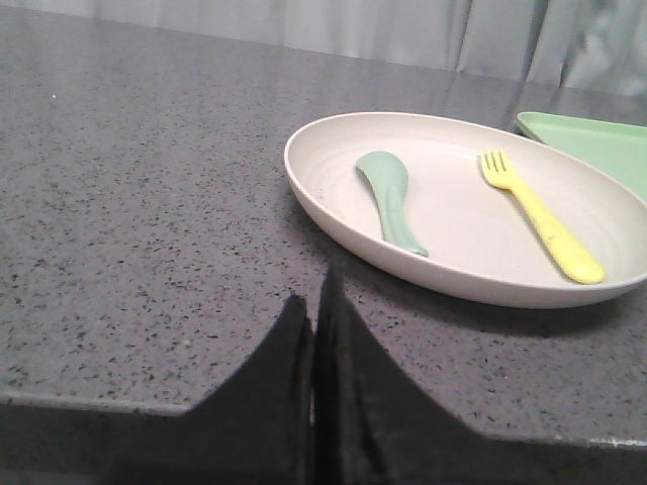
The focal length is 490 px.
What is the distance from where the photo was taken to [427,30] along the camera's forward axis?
0.72 meters

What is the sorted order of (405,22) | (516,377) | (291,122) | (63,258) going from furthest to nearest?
(405,22), (291,122), (63,258), (516,377)

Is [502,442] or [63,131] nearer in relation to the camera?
[502,442]

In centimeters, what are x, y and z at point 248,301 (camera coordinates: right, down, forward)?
(-3.4, 3.6, 22.0)

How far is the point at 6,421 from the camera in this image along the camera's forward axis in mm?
163

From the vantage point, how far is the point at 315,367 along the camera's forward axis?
112 millimetres

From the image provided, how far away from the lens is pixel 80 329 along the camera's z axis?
19.2cm

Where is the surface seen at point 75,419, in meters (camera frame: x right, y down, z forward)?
(-0.082, 0.066, 0.165)

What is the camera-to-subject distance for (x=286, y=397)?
74 millimetres

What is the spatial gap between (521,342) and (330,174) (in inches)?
6.54

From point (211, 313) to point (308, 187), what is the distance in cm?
12.1

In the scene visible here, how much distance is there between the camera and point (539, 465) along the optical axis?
0.596 feet

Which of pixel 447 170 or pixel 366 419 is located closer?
pixel 366 419

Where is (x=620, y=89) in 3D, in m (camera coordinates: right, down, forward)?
(0.457, -0.202, 0.773)

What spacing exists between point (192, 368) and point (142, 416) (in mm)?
24

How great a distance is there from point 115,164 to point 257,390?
27.9cm

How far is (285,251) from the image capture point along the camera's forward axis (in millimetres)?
259

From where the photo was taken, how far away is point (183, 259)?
240 mm

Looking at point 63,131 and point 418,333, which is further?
point 63,131

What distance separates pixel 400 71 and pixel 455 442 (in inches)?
26.76

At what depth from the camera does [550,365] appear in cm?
21.2

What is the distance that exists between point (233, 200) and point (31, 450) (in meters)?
0.16

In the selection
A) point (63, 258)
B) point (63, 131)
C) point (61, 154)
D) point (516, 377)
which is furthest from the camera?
point (63, 131)
